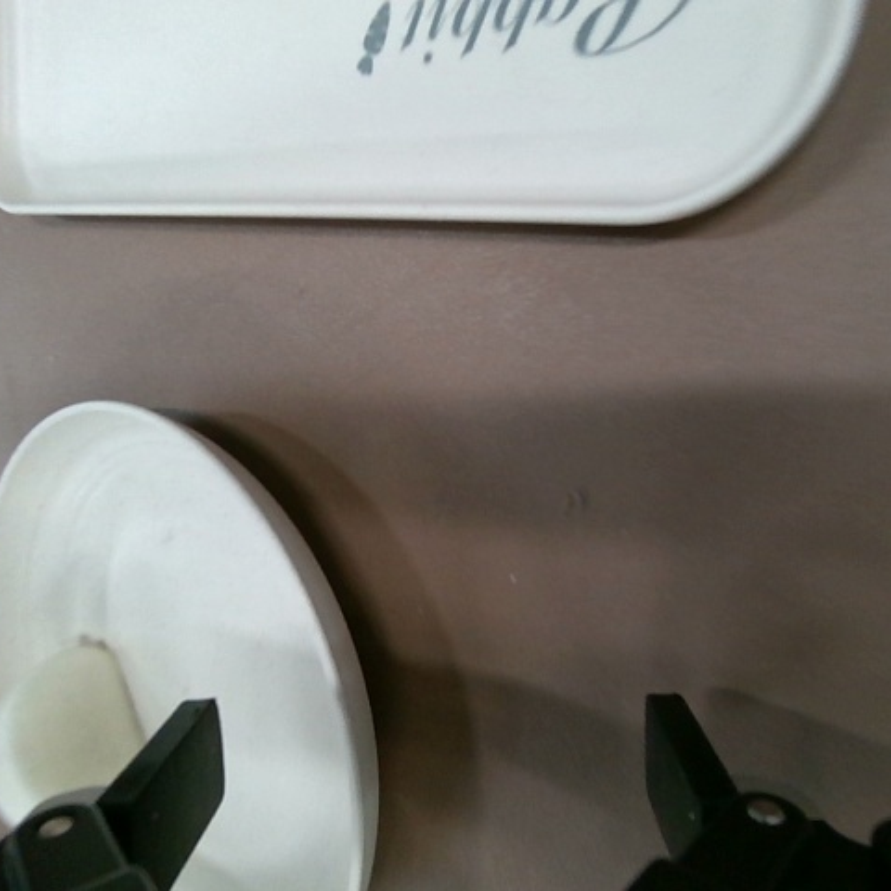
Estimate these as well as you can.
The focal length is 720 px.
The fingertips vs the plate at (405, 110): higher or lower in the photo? Lower
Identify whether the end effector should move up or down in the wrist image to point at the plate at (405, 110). Up
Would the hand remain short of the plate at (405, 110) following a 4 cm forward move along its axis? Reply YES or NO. NO
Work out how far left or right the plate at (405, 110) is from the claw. Left 0.7 cm
